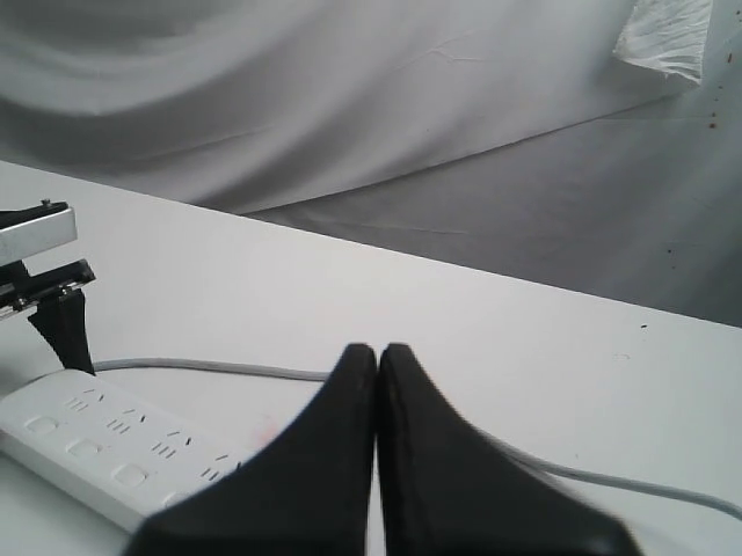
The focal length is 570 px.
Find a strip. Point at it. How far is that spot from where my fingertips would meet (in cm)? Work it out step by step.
Where the fingertips would meet: at (377, 414), depth ≈ 12.0 cm
Strip: at (104, 446), depth ≈ 36.3 cm
Forward = object depth - fingertip depth = 36.3 - 12.0 = 24.3 cm
Right of the fingertips ≈ -16.8 cm
Down from the fingertips ≈ 8.8 cm
Total distance = sqrt(forward^2 + right^2 + down^2) = sqrt(24.3^2 + (-16.8)^2 + 8.8^2) = 30.8 cm
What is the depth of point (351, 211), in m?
1.325
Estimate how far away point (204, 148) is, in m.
1.370
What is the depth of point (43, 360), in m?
0.497
